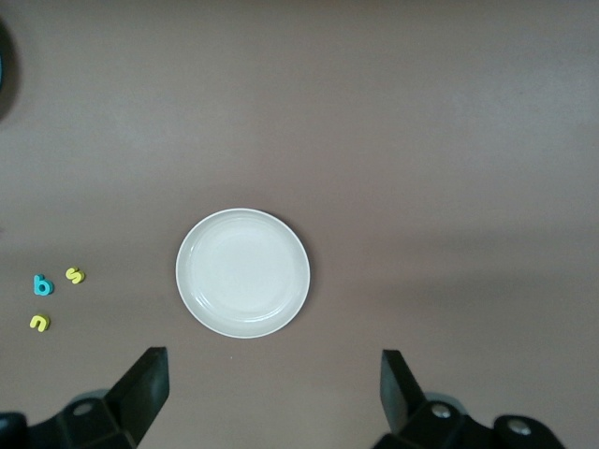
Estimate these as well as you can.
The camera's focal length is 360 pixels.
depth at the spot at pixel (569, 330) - 0.556 meters
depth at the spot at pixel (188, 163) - 0.535 meters
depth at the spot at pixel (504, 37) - 0.495 meters
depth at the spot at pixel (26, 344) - 0.588 meters
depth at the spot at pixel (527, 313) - 0.554 meters
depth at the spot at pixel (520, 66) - 0.500 meters
